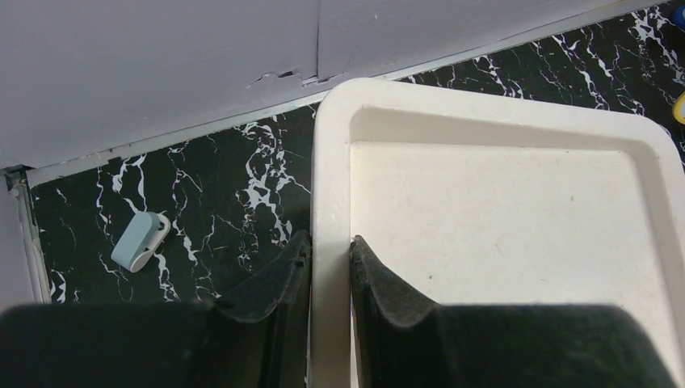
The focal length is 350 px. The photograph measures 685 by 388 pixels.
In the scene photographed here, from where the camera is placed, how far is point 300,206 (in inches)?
16.30

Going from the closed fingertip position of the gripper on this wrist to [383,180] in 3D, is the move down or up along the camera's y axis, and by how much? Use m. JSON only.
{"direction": "up", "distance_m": 0.026}

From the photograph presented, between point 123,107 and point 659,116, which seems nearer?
point 123,107

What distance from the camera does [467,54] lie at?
1.567ft

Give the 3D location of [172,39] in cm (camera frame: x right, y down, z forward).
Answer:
(-14.7, -14.2, 31.1)

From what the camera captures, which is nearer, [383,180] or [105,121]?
[383,180]

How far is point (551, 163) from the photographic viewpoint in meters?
0.183

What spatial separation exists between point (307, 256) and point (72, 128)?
385mm

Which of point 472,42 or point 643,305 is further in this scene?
point 472,42

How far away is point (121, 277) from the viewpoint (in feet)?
1.253

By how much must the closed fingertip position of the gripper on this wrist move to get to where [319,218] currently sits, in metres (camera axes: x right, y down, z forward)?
(-0.004, -0.010, -0.020)

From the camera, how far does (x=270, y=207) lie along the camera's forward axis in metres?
0.411

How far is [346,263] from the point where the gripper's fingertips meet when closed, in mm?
23

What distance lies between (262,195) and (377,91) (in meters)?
0.288

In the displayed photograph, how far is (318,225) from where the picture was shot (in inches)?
5.08

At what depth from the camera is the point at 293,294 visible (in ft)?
0.277

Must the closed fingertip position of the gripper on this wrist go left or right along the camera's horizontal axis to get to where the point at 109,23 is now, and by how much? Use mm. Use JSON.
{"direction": "left", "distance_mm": 178}

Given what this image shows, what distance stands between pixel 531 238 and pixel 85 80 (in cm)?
38.3

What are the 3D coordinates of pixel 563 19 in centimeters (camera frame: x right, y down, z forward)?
(33.2, -25.9, 50.2)

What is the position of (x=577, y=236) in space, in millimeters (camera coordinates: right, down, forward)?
(125, 20, 178)

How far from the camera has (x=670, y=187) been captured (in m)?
0.179

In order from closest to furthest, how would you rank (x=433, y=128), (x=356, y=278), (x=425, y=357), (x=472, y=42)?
(x=425, y=357) < (x=356, y=278) < (x=433, y=128) < (x=472, y=42)

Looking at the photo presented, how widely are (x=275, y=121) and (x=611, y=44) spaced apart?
0.496 meters

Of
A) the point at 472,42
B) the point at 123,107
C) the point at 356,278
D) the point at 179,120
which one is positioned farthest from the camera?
the point at 472,42

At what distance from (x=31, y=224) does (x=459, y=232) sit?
1.521 feet

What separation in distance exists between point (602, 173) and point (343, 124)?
0.149 metres

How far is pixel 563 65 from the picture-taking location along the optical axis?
1.593 ft
